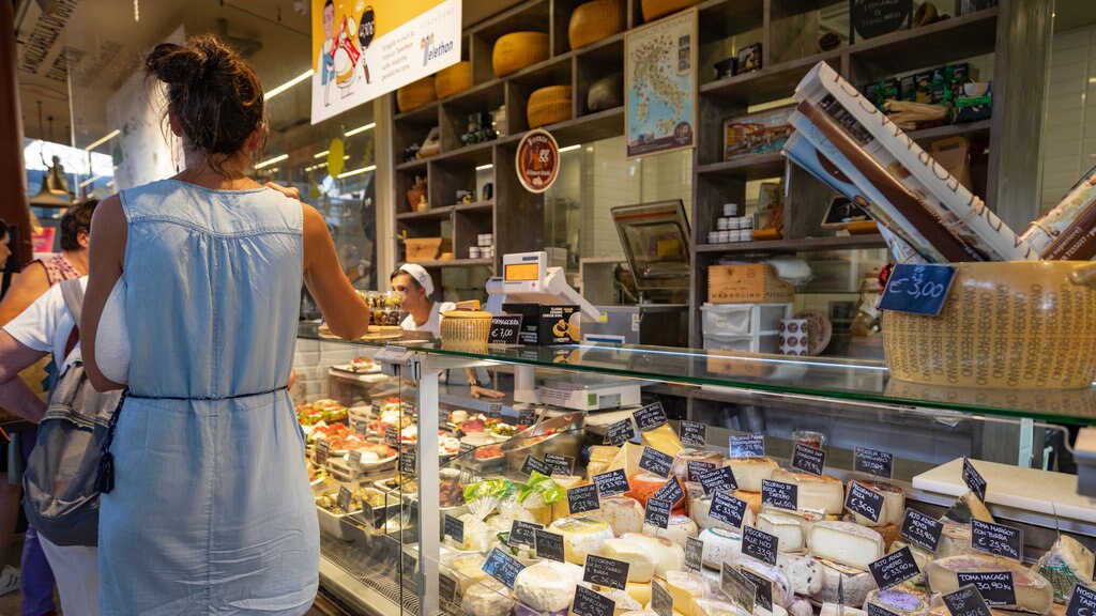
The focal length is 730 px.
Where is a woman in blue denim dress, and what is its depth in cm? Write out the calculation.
Pixel: (209, 360)
Edges: (203, 611), (209, 36)
Size in pixels = √((209 - 203)² + (611 - 36)²) = 575 px
Actual size ≈ 119.1 cm
Distance from the camera = focal length × actual size / size in pixels = 730 × 119.1 / 575 = 151.2 cm
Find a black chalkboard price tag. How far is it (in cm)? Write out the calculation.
Pixel: (917, 289)
Edges: (879, 301), (954, 278)
Size in pixels = √((954 - 879)² + (301 - 278)²) = 78 px
Actual size ≈ 12.9 cm
Distance from the camera = focal length × actual size / size in pixels = 730 × 12.9 / 78 = 120.7 cm
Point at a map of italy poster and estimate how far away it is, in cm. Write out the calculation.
Pixel: (660, 86)
Edges: (654, 152), (669, 16)
Size in pixels = √((669 - 654)² + (152 - 16)²) = 137 px
Actual size ≈ 80.8 cm
Distance from the camera = focal length × actual size / size in pixels = 730 × 80.8 / 137 = 430.5 cm
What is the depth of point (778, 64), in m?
3.843
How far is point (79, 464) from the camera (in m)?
2.012
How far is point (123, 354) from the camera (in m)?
1.475
